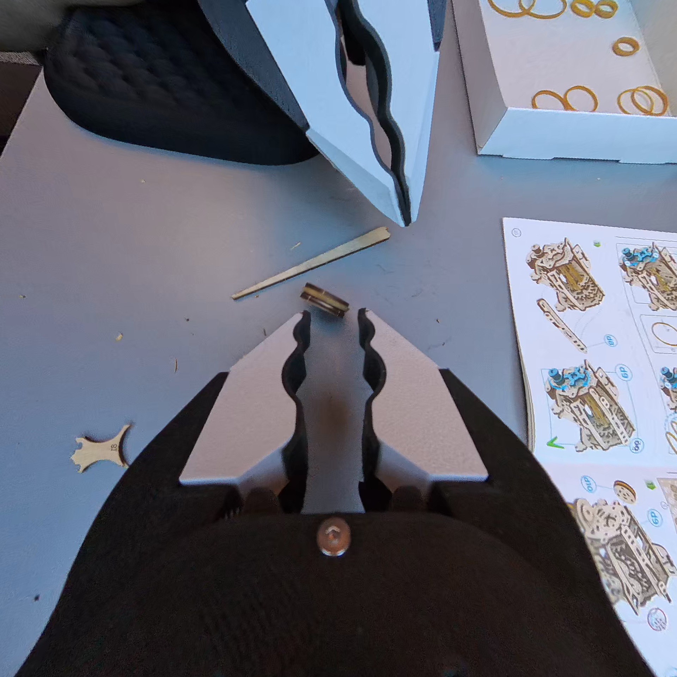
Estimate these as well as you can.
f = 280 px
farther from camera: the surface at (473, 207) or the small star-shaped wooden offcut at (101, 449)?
The surface at (473, 207)
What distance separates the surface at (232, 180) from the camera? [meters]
Approx. 0.183 m
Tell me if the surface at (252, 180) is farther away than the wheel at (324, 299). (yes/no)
Yes
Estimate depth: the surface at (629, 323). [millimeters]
Approx. 179 mm
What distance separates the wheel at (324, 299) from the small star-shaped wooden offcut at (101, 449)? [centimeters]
Approx. 13.3 cm
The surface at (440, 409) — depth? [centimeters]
Approx. 8.0 cm
